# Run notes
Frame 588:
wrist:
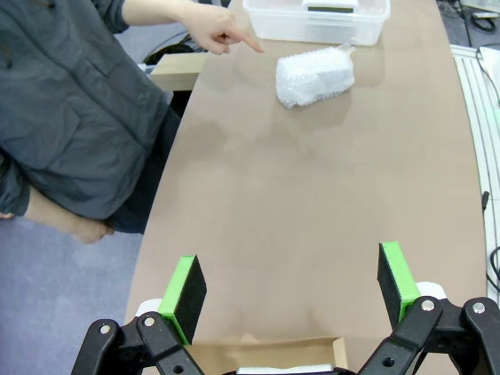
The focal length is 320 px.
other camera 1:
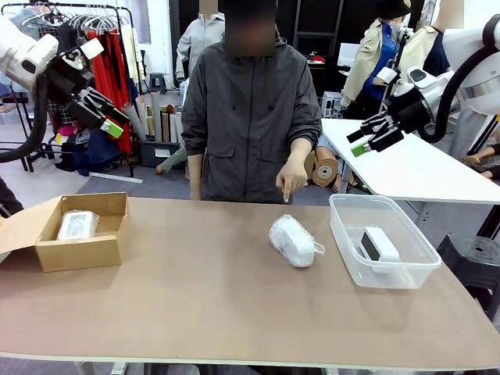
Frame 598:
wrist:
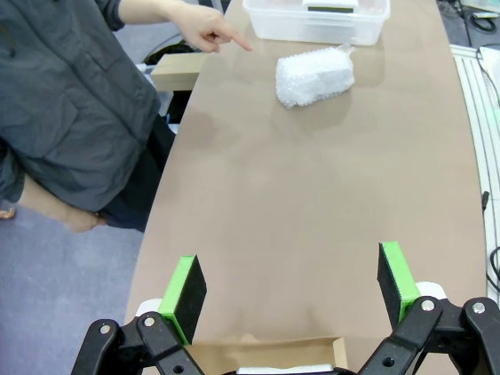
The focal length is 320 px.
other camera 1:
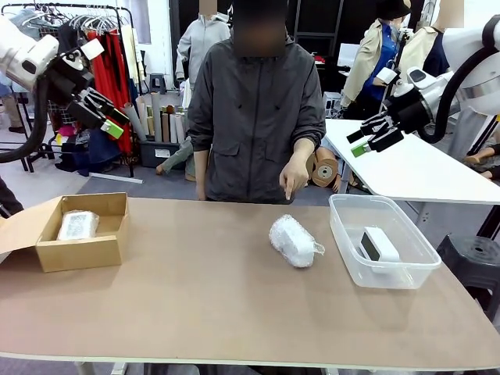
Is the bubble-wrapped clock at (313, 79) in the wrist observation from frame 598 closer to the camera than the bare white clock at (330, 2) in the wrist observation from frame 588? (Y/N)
Y

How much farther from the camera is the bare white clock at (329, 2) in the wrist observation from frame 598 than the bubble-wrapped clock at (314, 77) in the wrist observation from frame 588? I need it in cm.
11.8 cm

